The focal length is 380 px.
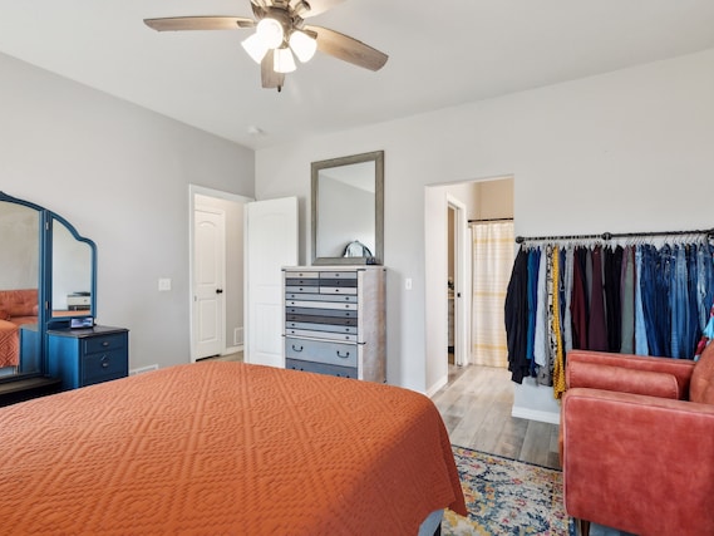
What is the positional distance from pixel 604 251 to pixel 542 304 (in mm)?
564

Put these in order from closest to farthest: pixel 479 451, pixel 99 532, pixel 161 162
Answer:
pixel 99 532 < pixel 479 451 < pixel 161 162

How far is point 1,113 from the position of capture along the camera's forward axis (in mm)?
2700

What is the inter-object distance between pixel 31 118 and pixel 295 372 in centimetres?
276

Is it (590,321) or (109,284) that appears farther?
(109,284)

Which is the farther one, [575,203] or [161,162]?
[161,162]

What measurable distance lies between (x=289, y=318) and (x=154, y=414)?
236 cm

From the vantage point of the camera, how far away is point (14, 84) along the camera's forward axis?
275cm

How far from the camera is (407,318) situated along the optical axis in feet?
11.9

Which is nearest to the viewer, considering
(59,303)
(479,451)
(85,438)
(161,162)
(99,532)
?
(99,532)

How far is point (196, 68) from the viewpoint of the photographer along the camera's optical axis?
2807mm

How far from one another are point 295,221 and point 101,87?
1.97 metres

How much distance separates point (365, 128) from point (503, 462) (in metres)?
3.16

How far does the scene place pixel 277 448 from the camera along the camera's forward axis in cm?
109

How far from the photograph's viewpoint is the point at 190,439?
1.16 m

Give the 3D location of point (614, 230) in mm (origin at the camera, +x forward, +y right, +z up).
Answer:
(2688, 1894, 277)

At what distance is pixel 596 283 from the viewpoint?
102 inches

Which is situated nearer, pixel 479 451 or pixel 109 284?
pixel 479 451

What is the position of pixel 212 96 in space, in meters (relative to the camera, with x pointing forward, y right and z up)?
(3.24, -1.21, 1.45)

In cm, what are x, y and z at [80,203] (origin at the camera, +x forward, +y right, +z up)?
(311, -219, 51)

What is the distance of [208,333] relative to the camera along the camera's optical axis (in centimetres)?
518

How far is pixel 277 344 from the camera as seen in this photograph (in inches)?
168

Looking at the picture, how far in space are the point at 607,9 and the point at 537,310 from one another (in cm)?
194
